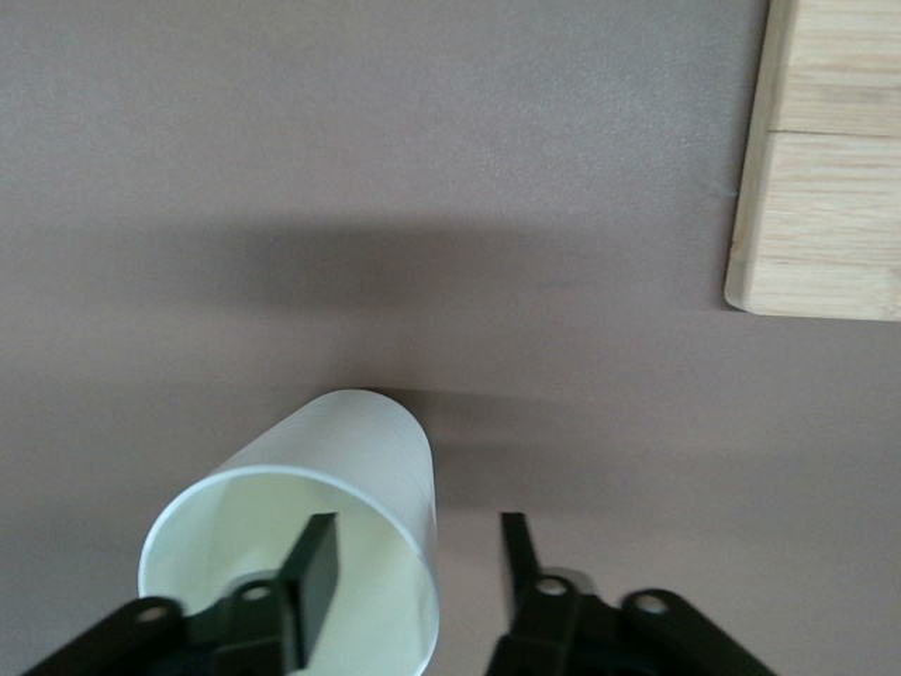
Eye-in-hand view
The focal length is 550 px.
How should I move, left or right, to get my gripper in line with the cup? Format: JSON
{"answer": "left"}
As seen by the hand camera, should the hand move up or down to line up on the cup? Format: JSON
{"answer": "up"}
